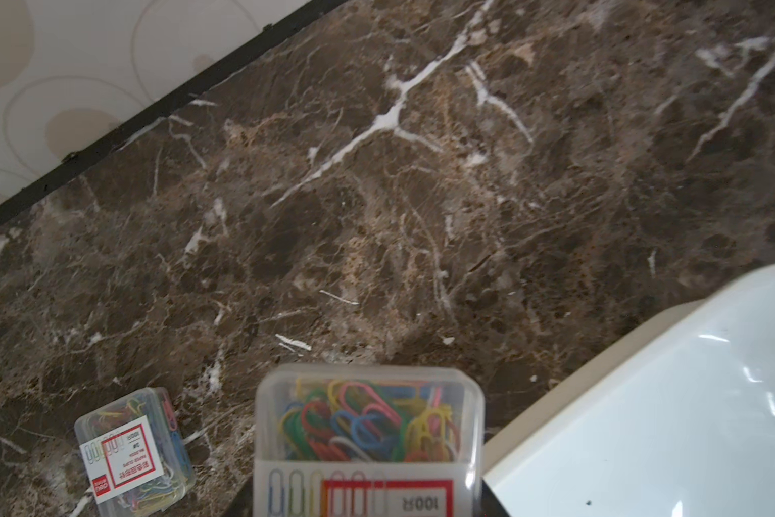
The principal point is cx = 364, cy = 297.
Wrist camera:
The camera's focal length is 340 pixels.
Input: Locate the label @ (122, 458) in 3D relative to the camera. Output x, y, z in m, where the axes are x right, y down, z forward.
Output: [-0.146, 0.090, 0.207]
